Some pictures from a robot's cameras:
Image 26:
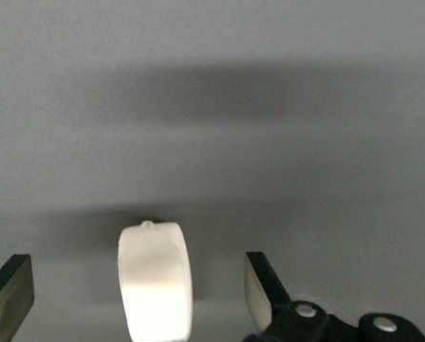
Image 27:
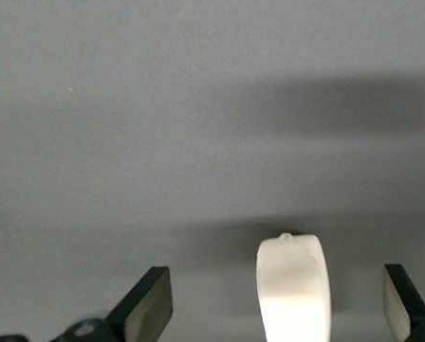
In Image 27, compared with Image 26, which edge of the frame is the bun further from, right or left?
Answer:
left
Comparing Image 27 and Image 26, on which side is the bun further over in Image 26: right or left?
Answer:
left
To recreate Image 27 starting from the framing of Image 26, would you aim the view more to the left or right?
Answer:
left
